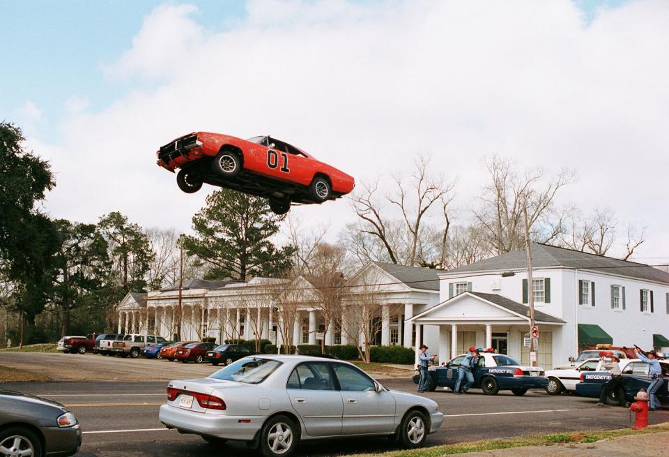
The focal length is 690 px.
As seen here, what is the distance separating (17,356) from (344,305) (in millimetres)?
21972

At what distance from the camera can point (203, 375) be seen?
1236 inches

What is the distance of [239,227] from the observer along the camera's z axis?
78.0 m

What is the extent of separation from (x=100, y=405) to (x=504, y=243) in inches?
2359

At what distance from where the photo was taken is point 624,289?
4275 centimetres

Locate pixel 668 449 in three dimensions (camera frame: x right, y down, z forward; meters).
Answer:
(4.96, 3.28, 10.19)

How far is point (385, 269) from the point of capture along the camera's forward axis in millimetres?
50188

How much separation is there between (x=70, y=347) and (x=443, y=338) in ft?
111

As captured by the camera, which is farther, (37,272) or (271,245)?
(271,245)

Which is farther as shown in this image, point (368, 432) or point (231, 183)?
point (231, 183)

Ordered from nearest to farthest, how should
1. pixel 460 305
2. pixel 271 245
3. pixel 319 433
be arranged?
pixel 319 433 → pixel 460 305 → pixel 271 245

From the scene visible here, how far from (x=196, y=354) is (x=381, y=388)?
37.9 m

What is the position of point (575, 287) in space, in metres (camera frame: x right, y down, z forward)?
(13.83, 3.39, 39.28)

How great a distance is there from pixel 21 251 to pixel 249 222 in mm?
52902

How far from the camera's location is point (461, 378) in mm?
23625

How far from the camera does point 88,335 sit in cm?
6384

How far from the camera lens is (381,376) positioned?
3597 centimetres

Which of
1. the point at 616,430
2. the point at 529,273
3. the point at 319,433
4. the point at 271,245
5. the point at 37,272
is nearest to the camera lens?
the point at 319,433

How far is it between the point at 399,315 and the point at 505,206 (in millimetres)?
23038

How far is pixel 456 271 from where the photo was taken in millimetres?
46094

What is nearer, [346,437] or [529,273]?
[346,437]

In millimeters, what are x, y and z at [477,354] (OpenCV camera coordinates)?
(5122, 4511, 24531)

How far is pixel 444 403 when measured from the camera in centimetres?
1894
